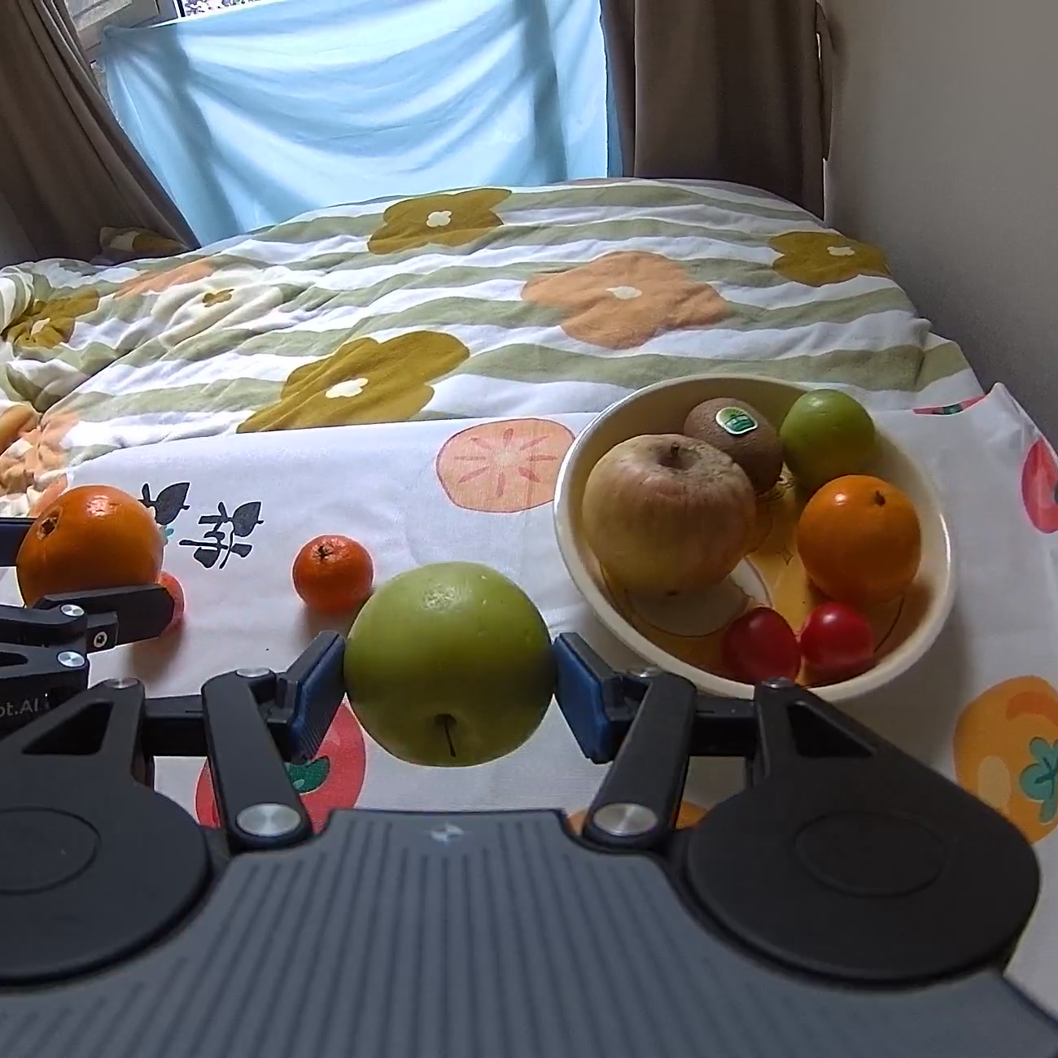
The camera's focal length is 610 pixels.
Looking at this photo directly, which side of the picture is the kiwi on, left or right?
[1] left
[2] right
2
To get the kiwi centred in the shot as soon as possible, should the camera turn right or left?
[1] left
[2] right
2
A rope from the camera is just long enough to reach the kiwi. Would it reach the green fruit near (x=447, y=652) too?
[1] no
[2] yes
2
